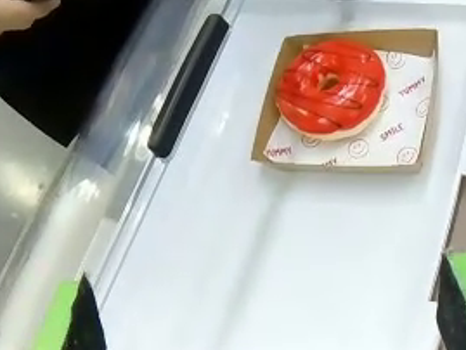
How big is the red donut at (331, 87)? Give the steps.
Actual size ~ 8.5 cm
Edges: (285, 74), (379, 105)
Size in pixels = sqrt((379 - 285)**2 + (105 - 74)**2) = 99 px
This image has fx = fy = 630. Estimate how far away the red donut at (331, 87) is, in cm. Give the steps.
Depth = focal length * actual size / size in pixels = 630 * 8.5 / 99 = 54.1 cm
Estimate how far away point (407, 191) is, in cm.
46.6
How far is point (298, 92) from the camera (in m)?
0.521
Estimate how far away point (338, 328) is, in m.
0.425
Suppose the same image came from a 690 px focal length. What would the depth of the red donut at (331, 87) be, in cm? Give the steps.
Depth = focal length * actual size / size in pixels = 690 * 8.5 / 99 = 59.2 cm
